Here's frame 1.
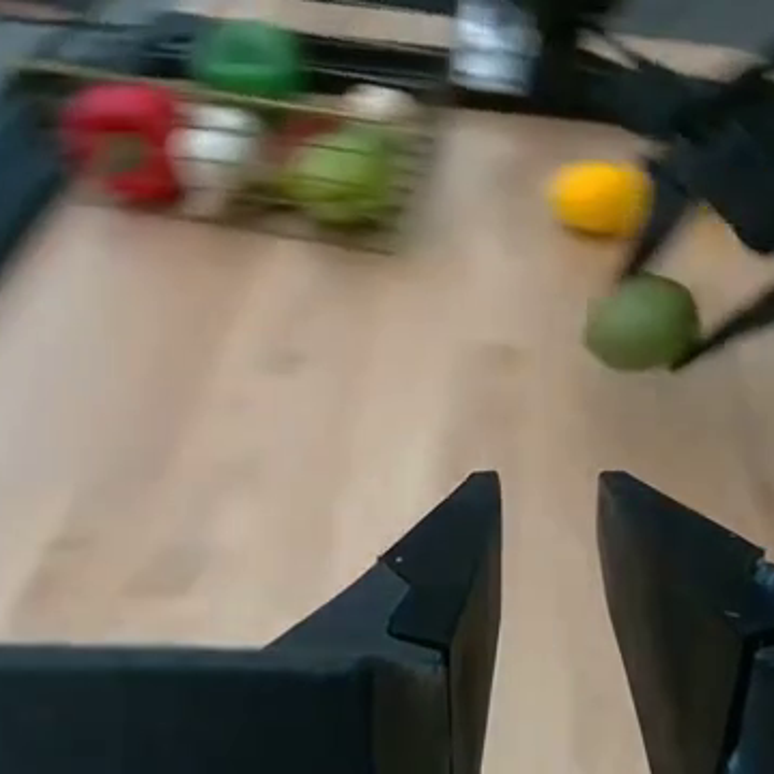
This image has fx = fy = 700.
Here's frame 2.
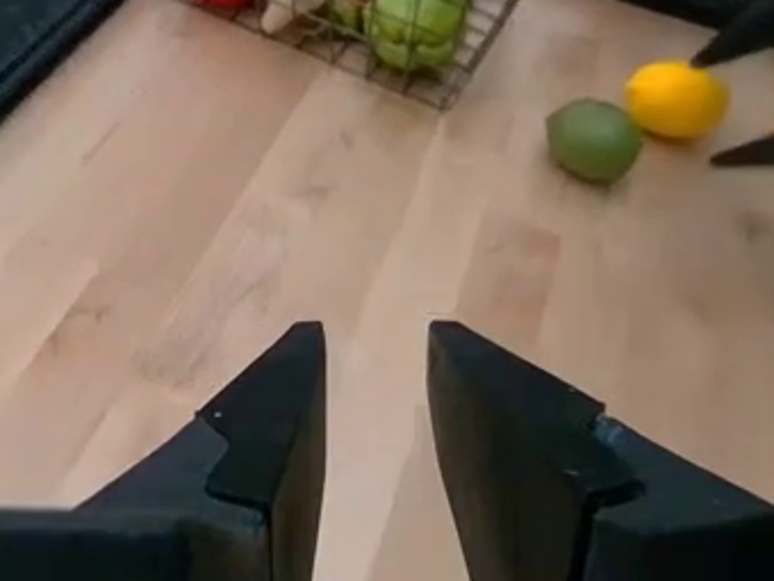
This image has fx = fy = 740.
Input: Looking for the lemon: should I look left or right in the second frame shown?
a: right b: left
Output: a
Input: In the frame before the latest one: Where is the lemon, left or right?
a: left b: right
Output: b
